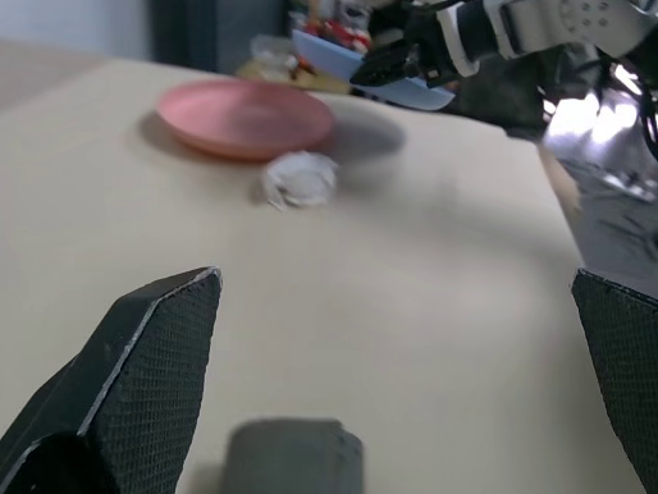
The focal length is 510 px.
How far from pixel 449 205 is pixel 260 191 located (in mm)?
178

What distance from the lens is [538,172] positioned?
0.573m

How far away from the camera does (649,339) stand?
0.074 m

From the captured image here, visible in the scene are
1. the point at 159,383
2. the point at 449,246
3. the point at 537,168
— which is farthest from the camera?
the point at 537,168

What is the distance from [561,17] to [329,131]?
0.254m

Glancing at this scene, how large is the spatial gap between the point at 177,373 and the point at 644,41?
1.319 ft

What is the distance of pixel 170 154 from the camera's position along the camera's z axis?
0.502 meters

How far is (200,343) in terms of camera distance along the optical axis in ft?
0.305

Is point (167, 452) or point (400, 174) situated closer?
point (167, 452)

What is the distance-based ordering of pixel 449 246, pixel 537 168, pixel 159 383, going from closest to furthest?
pixel 159 383
pixel 449 246
pixel 537 168

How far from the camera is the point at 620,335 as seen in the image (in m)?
0.082

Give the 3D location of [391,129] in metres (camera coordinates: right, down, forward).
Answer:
(0.077, -0.145, 0.615)

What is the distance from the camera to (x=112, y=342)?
0.070 metres

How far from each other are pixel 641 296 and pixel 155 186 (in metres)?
0.429

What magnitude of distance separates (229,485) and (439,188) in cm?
36.6

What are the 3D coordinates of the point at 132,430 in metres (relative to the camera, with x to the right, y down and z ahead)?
(-0.025, 0.024, 0.066)

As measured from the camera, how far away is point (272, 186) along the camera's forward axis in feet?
1.454

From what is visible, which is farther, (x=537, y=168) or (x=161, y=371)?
(x=537, y=168)

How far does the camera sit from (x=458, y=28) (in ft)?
1.333

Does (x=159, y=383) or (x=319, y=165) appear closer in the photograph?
(x=159, y=383)

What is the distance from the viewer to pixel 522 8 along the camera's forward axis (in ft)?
1.229

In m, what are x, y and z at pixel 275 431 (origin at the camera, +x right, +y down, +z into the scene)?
(-0.023, 0.082, 0.223)

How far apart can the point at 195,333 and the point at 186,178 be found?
40.0 centimetres
